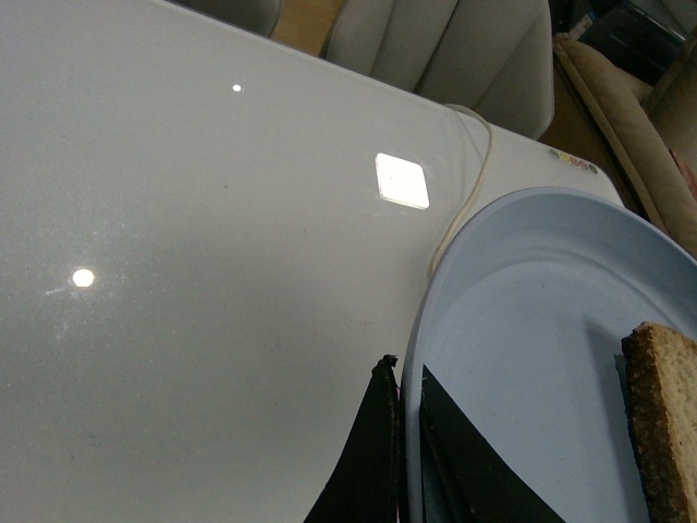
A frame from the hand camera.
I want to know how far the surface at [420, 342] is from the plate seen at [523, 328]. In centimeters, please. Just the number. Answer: 6.5
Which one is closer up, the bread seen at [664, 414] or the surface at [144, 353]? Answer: bread seen at [664, 414]
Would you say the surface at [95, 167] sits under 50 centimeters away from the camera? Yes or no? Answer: Yes
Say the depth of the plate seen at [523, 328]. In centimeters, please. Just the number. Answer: 14.2
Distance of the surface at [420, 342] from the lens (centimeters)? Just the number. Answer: 9.3
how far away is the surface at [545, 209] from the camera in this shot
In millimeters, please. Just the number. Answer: 145
